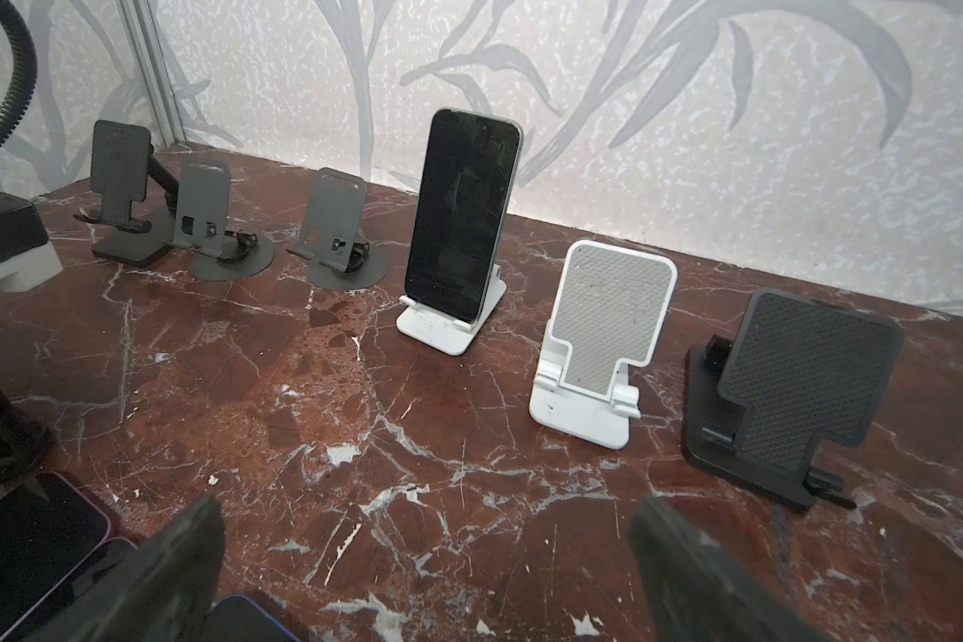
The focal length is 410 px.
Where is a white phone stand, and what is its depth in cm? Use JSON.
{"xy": [617, 283], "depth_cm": 26.6}
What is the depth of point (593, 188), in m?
0.522
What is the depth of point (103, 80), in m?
0.642
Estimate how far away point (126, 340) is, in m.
0.340
